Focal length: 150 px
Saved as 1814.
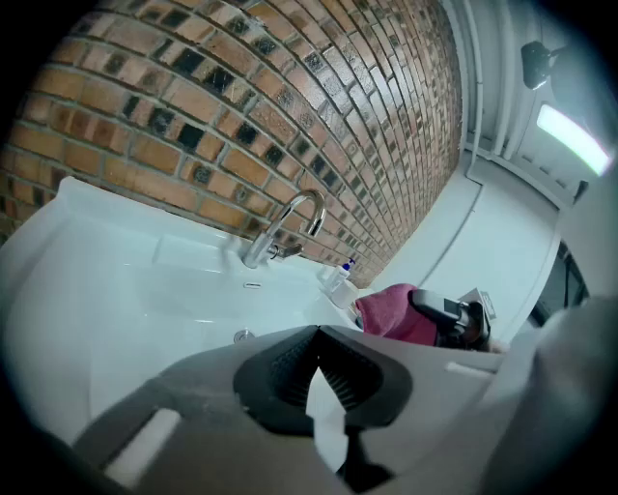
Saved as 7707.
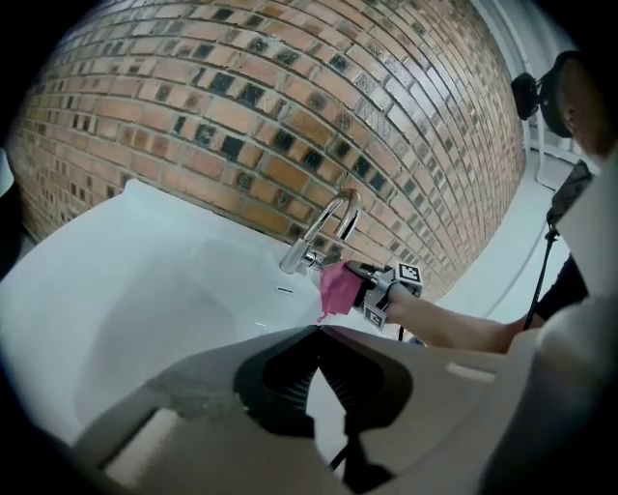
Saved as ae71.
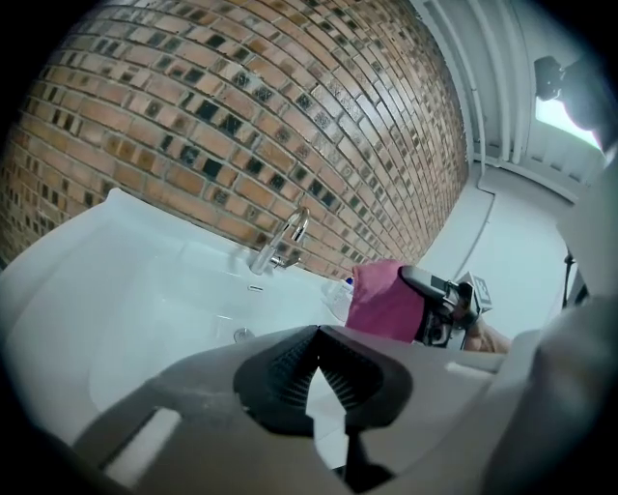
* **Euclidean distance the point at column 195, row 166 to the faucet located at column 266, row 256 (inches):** 12.9
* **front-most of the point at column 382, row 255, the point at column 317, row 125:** point at column 317, row 125
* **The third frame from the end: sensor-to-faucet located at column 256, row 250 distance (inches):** 14.7
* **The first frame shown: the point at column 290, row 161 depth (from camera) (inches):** 13.4
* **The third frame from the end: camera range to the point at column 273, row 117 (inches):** 9.8
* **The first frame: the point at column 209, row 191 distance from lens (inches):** 11.3
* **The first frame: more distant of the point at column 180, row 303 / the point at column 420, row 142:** point at column 420, row 142
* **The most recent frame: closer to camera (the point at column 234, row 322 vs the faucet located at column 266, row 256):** point at column 234, row 322
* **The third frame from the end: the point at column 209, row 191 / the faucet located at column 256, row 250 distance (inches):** 7.3
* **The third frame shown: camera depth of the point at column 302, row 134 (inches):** 14.5
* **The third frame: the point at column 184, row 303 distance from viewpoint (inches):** 9.6
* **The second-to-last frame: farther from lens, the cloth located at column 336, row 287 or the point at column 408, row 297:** cloth located at column 336, row 287
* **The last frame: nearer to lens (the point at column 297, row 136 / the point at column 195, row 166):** point at column 195, row 166
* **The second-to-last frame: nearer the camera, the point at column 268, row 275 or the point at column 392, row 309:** point at column 392, row 309
